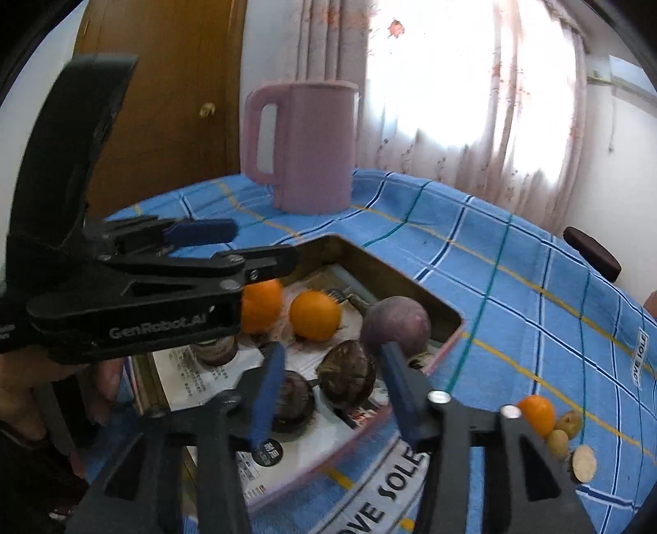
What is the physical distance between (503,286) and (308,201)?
0.30 metres

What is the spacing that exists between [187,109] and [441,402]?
1.10 meters

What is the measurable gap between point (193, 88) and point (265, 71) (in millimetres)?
289

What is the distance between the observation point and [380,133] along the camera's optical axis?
2.920 ft

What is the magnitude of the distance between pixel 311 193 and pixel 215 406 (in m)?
0.35

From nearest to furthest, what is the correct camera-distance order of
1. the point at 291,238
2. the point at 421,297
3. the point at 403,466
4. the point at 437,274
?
the point at 403,466 → the point at 421,297 → the point at 437,274 → the point at 291,238

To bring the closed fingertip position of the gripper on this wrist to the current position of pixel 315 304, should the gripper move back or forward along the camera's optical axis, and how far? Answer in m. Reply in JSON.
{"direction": "forward", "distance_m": 0.048}

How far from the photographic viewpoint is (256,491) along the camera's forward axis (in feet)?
0.32

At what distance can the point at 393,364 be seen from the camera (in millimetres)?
97

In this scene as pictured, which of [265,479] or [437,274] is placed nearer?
[265,479]

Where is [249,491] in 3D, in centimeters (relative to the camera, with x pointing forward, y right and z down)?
(9.7, -4.4, 11.3)

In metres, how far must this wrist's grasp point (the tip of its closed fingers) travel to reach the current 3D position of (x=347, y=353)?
0.03

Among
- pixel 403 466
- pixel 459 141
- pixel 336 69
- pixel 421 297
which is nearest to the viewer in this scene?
pixel 403 466

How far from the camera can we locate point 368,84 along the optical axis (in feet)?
2.46

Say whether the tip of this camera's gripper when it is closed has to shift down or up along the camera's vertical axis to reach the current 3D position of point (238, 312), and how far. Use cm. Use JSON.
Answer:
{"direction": "up", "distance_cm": 2.6}

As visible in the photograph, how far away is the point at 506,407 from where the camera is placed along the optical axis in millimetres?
64

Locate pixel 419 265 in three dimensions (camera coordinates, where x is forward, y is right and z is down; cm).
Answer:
(28.5, 10.3, -2.1)

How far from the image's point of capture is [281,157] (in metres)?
0.35

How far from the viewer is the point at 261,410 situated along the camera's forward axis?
0.07 meters

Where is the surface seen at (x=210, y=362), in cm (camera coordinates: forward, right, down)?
(15.6, -8.5, 5.6)

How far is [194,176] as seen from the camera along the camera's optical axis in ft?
2.84

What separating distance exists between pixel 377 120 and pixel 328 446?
1.06 meters

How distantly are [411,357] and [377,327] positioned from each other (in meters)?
0.03

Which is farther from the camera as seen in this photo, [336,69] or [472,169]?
[472,169]

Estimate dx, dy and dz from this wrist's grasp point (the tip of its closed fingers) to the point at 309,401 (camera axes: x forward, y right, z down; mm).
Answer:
(0, -13, 30)

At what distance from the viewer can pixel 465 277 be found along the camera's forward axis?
0.890 ft

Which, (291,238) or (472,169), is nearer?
(291,238)
